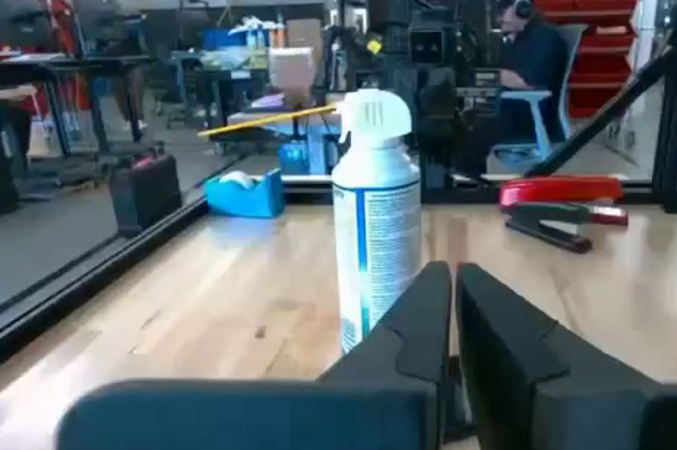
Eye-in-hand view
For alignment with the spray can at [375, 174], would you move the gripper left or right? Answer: Left
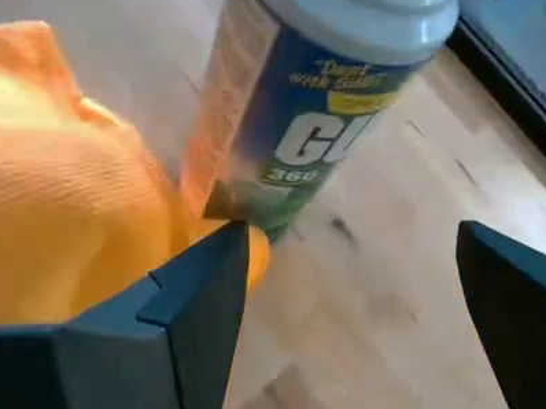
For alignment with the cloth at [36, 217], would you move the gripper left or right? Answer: Left
